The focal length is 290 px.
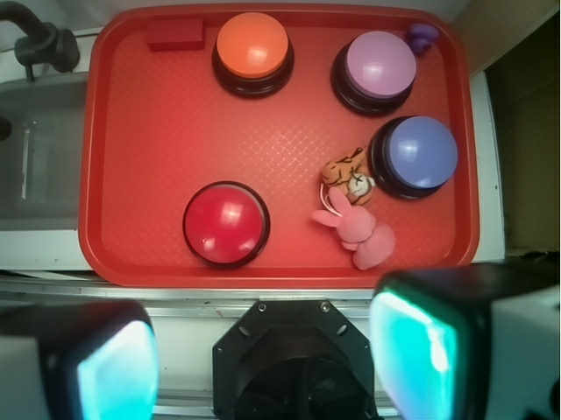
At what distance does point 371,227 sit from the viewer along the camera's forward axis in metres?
0.277

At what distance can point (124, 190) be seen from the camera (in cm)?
29.6

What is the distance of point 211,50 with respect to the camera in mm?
308

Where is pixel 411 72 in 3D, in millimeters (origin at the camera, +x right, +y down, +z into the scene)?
(144, -141, 277)

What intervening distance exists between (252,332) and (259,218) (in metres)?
0.105

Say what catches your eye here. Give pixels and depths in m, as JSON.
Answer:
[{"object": "orange button", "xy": [252, 46], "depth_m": 0.275}, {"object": "red button", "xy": [225, 224], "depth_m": 0.261}, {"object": "blue button", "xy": [419, 153], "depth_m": 0.268}, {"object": "pink button", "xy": [379, 66], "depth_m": 0.273}, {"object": "red tray", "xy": [139, 148], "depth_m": 0.299}]

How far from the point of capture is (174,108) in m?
0.303

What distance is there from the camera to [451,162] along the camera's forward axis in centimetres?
27.1

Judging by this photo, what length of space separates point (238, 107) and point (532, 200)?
1.072ft

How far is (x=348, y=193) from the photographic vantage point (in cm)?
28.1

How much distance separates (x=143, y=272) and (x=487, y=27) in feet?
1.397

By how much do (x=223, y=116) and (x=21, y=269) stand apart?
10.75 inches

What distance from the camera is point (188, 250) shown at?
0.292 meters

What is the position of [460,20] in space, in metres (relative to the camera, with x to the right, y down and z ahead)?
(0.216, -0.216, 0.293)

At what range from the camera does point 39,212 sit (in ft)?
0.976
